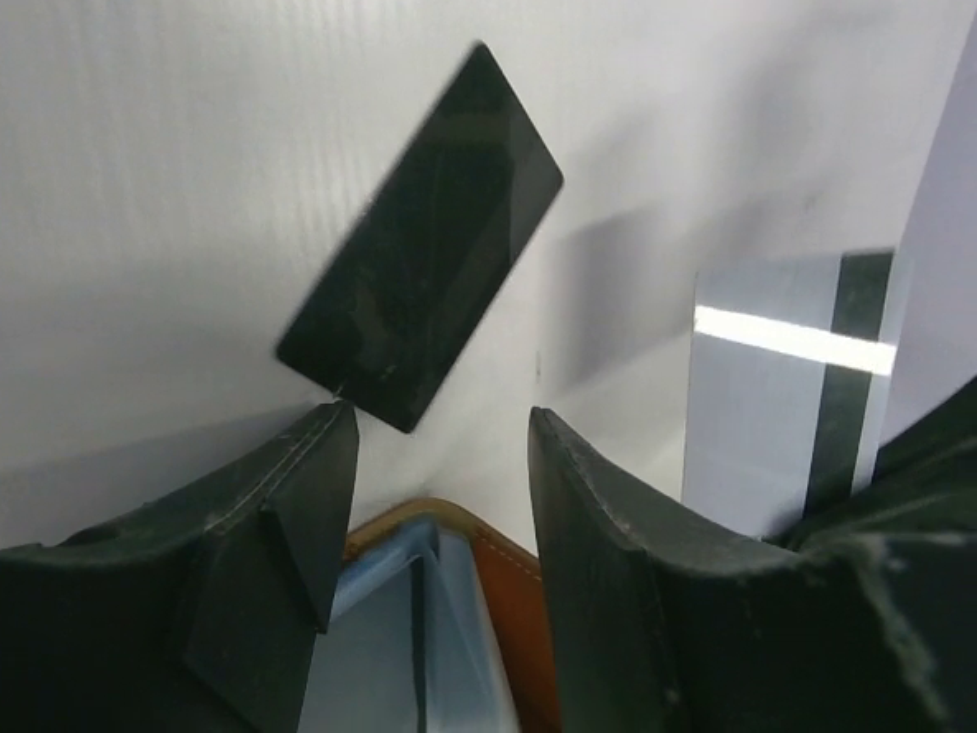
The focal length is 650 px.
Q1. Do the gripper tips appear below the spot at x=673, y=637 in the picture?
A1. No.

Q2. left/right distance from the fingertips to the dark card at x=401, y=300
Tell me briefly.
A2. Looks like 0.4 in to the left.

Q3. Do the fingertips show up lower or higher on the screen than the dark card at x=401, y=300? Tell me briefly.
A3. The fingertips are lower in the picture.

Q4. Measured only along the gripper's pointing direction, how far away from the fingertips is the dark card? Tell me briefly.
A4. 0.9 in in the pointing direction.

